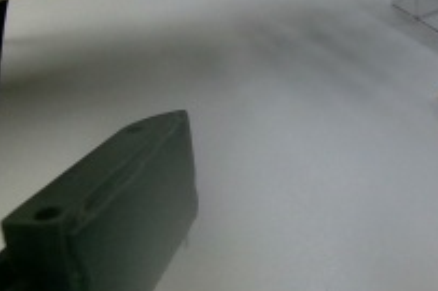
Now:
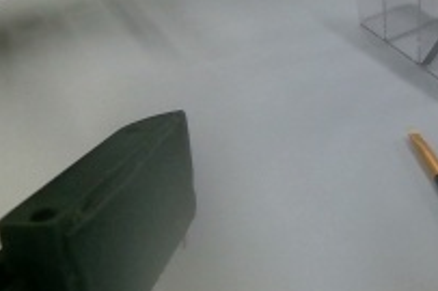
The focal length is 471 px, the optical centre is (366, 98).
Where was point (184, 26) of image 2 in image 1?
[227, 8]
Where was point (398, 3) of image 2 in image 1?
out of view
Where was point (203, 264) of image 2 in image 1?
[260, 199]
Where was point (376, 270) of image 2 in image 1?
[416, 204]
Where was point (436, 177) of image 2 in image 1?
out of view
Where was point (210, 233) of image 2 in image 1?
[264, 176]
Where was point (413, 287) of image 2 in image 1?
out of view
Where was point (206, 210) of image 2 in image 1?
[259, 157]
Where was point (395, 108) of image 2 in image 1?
[428, 75]
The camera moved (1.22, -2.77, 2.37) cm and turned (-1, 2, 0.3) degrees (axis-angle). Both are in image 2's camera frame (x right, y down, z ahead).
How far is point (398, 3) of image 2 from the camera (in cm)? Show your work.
In image 1: out of view, so can't triangulate
Depth ≈ 32.2 cm
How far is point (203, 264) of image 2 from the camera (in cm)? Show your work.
In image 1: (260, 199)
Lens distortion: small
Without the rotation = (260, 199) rotated by (1, -2, -0.3) degrees = (244, 192)
Parallax in y = 192 − 264 = -72 px
Pixels from centre = 192 − 98 = 94 px
Depth = (focal length × move down − pixels from centre × move ahead) ÷ parallax = (471 × (-2.77) − 94 × 2.37) ÷ (-72) = (-1304.67 − 222.78) ÷ (-72) = -1527.45 ÷ (-72) = 21.2 cm
